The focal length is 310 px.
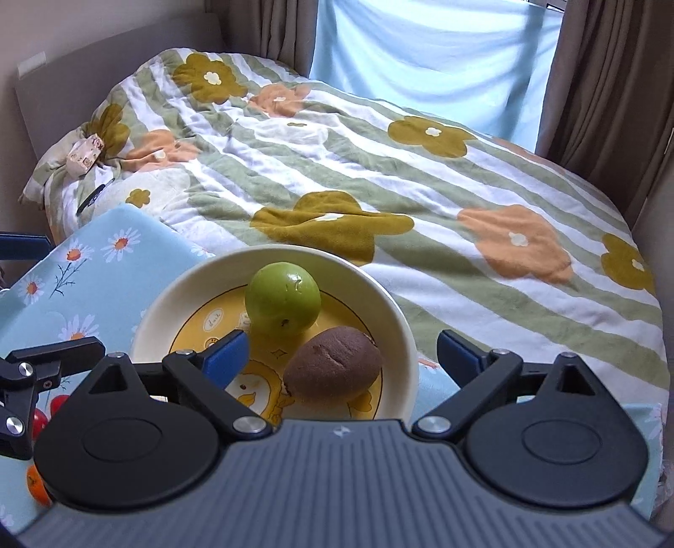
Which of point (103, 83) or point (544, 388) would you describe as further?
point (103, 83)

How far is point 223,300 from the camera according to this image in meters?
0.25

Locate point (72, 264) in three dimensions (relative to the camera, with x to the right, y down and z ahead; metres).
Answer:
(-0.317, 0.007, 0.272)

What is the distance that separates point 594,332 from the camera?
0.43 m

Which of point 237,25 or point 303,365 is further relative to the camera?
point 237,25

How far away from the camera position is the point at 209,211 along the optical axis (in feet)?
2.04

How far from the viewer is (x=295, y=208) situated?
0.66 m

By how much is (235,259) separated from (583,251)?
767 millimetres

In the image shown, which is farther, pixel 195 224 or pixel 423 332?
pixel 195 224

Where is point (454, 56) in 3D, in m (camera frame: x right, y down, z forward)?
(0.493, -0.872, 1.081)

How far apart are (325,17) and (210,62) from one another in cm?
61.2

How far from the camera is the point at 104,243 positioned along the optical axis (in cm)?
29.9

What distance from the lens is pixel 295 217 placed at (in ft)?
2.06

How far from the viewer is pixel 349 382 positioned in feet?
0.60

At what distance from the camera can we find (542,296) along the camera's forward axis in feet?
1.65

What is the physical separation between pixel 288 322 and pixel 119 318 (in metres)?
0.17

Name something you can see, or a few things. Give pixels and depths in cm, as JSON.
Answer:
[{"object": "green apple", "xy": [283, 304], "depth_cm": 20.7}, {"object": "kiwi", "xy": [333, 363], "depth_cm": 18.6}, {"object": "bowl", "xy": [400, 321], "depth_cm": 21.5}]

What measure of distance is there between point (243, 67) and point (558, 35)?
4.320 ft
